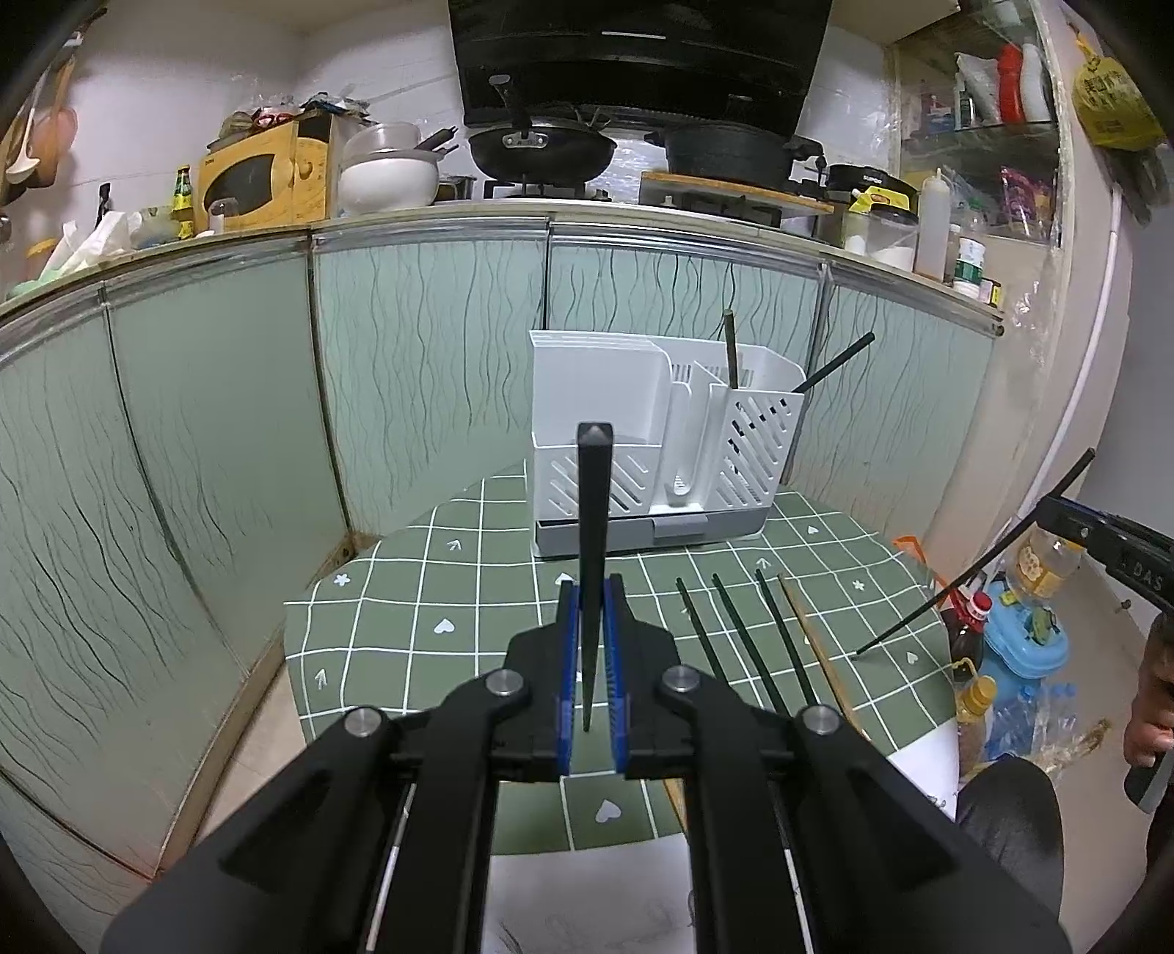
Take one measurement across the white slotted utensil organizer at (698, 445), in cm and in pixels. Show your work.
Actual size ≈ 16.5 cm
Opposite edges: (667, 337), (667, 514)
Size in pixels = 514 − 337 = 177 px
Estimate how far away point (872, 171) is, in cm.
70.2
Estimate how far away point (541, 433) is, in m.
0.364
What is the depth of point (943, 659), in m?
0.298
